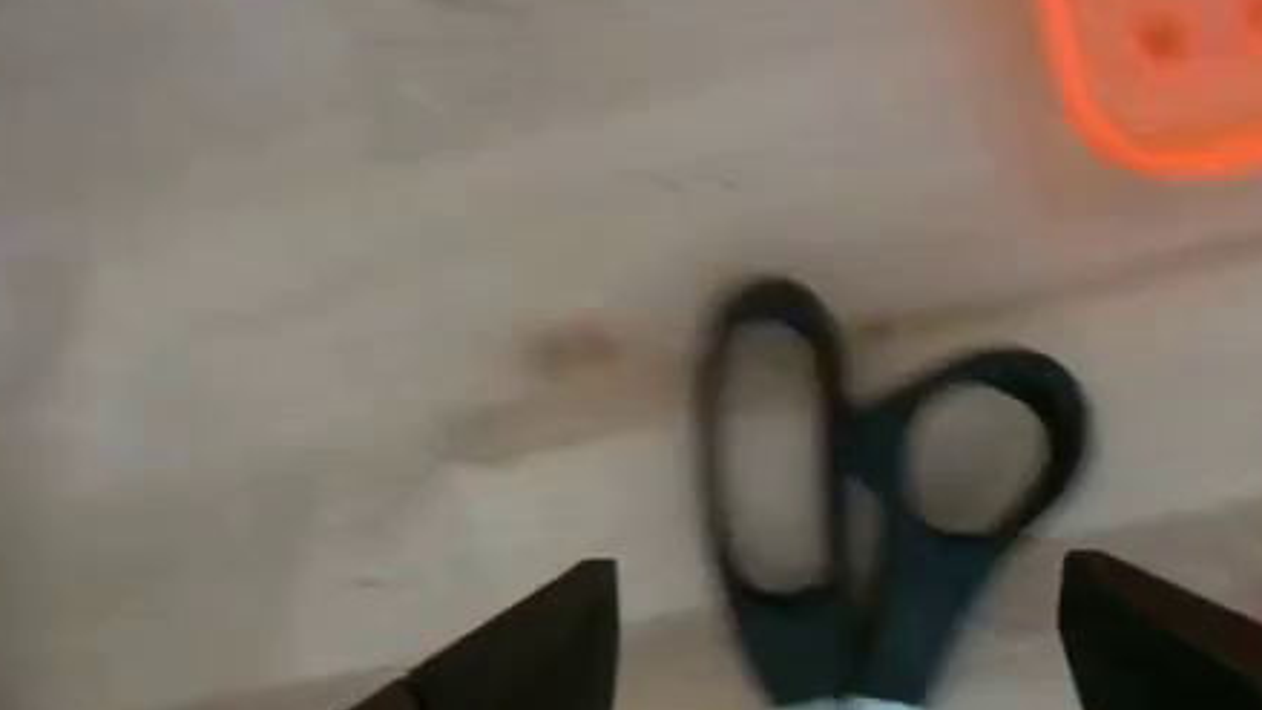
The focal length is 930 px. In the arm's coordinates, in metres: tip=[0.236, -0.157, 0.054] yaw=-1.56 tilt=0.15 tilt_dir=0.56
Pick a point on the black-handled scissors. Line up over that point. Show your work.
Black-handled scissors: pixel (846, 645)
Spot straight below the gripper: (832, 444)
Error right in the image ≈ 0.004 m
Error up in the image ≈ -0.041 m
Image right, in the arm's axes = (cos(yaw), sin(yaw)) = (cos(-1.56), sin(-1.56)) = (0.011, -1.000)
Image up, in the arm's axes = (-sin(yaw), cos(yaw)) = (1.000, 0.011)
Move = error right × image right + error up × image up = 0.004 × (0.011, -1.000) + (-0.041) × (1.000, 0.011) = (-0.041, -0.004) m
Target = tip + move = (0.236, -0.157) + (-0.041, -0.004) = (0.195, -0.161) m
Length of the move = √((-0.041)² + (-0.004)²) = 0.041 m
Already lined up (within 0.02 m)? 0.041 ≥ 0.02, so no
